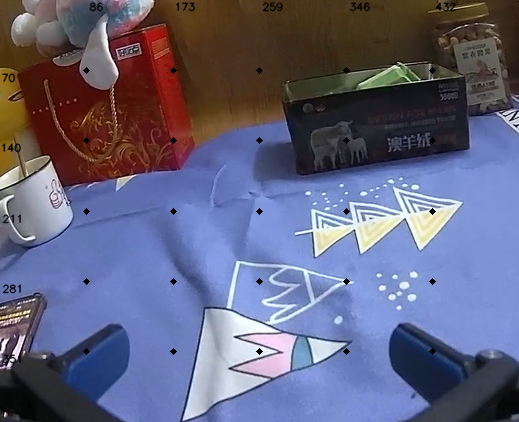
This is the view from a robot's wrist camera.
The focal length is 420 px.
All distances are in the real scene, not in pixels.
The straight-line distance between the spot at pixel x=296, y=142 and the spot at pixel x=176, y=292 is 0.212 metres.
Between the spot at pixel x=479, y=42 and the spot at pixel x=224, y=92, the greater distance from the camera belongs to the spot at pixel x=224, y=92.
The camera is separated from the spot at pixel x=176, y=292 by 0.327 metres.
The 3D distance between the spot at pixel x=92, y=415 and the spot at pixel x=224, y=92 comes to 0.615 metres.
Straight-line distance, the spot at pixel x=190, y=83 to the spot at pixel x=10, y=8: 0.358 metres.
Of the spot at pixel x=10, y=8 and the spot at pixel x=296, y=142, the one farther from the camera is the spot at pixel x=10, y=8.
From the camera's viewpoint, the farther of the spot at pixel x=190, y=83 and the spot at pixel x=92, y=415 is the spot at pixel x=190, y=83.
